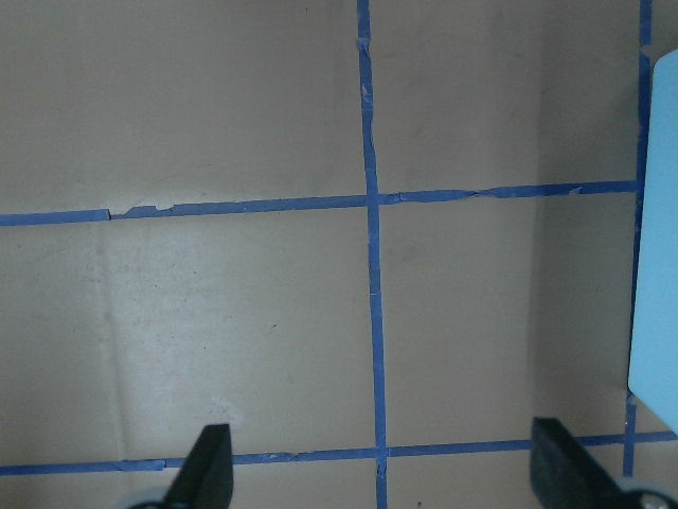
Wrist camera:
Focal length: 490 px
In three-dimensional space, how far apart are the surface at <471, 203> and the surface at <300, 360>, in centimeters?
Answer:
Roughly 21.0 centimeters
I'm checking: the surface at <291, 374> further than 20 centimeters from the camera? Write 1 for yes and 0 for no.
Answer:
1
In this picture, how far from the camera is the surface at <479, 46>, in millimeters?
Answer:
Roughly 413 millimeters
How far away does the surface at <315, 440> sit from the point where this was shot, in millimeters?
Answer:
Roughly 469 millimeters
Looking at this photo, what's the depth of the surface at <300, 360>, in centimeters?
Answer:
Roughly 45.6 centimeters
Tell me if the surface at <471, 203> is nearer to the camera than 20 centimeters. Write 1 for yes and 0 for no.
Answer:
0
